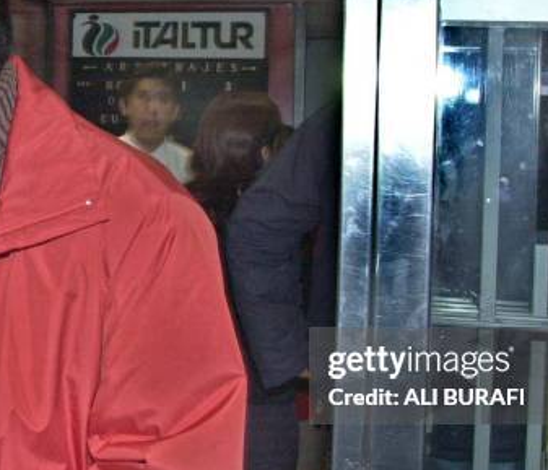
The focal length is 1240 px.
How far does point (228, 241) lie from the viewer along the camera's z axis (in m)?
2.25

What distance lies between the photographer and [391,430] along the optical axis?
1.87 m

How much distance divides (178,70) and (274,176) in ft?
1.00

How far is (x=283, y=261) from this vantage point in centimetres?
220

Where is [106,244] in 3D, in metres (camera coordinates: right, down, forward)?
(-0.18, 0.01, 1.37)

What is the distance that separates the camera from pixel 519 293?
6.21 ft

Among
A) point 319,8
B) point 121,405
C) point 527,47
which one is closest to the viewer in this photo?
point 121,405

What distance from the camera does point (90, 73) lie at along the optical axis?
2.34 meters

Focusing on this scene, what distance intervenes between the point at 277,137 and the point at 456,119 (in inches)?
20.3

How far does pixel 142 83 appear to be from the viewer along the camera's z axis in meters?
2.32

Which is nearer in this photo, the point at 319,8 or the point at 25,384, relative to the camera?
the point at 25,384

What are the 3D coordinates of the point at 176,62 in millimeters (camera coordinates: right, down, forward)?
(-183, -324, 2334)

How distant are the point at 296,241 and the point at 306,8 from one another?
0.41m

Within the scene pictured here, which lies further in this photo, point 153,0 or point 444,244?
point 153,0

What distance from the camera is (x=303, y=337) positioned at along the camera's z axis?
219 centimetres

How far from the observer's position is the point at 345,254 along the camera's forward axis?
1.86 metres

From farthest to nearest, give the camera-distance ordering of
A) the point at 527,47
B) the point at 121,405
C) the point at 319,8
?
the point at 319,8
the point at 527,47
the point at 121,405

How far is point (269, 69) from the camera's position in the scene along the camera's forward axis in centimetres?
228

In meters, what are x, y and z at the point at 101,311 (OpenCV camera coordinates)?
(-0.19, 0.08, 1.36)

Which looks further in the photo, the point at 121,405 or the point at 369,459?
the point at 369,459

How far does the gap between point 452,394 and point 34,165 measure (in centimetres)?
79

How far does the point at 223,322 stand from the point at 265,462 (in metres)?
1.08

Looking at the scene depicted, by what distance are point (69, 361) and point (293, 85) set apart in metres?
1.03
